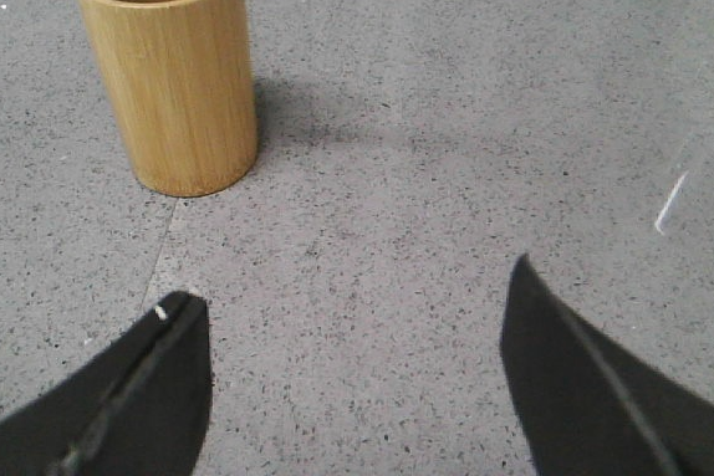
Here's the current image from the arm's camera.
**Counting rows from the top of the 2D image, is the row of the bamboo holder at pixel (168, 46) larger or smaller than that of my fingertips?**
The row number is smaller for the bamboo holder at pixel (168, 46).

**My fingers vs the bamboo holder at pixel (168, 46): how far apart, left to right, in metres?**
It's 0.086 metres to the left.

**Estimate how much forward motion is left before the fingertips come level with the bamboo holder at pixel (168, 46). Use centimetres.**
19.4 centimetres from the fingertips.

